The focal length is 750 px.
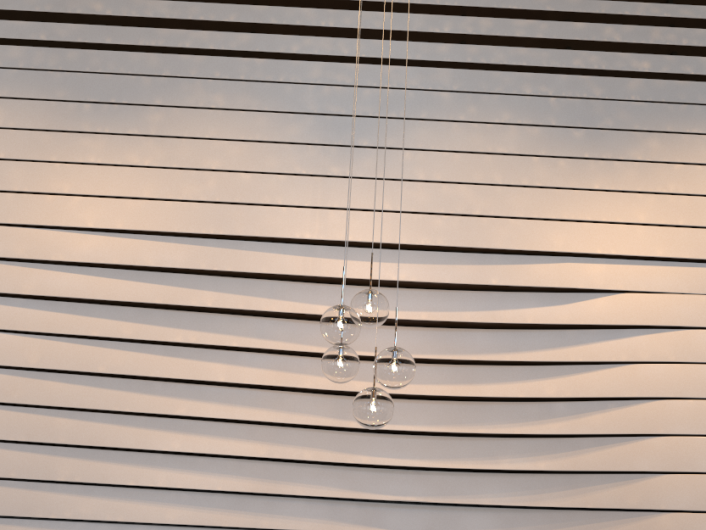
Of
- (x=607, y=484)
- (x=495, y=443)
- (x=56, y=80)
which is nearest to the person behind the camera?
(x=607, y=484)

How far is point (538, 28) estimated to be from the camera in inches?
168

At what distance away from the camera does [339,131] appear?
160 inches

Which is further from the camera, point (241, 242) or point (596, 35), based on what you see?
point (596, 35)

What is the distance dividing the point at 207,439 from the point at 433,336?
130cm

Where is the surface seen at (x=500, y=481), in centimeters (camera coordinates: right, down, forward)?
(79, 115, 389)

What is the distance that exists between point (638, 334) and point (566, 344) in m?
0.36

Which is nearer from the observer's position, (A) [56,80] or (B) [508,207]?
(B) [508,207]

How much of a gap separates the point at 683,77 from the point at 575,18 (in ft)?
2.27

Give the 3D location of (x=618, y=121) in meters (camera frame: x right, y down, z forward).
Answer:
(1.43, -0.76, 4.07)

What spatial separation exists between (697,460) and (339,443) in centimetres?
179

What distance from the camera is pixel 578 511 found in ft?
12.1

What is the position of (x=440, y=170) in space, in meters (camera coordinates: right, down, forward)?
(0.46, -0.49, 3.98)

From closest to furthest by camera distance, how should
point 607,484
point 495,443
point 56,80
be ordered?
point 607,484, point 495,443, point 56,80

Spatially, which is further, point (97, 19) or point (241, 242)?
point (97, 19)

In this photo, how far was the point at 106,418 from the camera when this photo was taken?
12.4 ft

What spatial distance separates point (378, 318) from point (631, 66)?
7.29 feet

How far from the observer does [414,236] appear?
3854 mm

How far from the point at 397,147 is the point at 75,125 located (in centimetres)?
170

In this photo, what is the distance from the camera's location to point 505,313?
3.83 m

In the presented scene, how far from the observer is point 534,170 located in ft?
13.0

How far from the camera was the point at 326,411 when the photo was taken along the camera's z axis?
12.9 feet

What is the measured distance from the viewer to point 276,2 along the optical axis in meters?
4.41
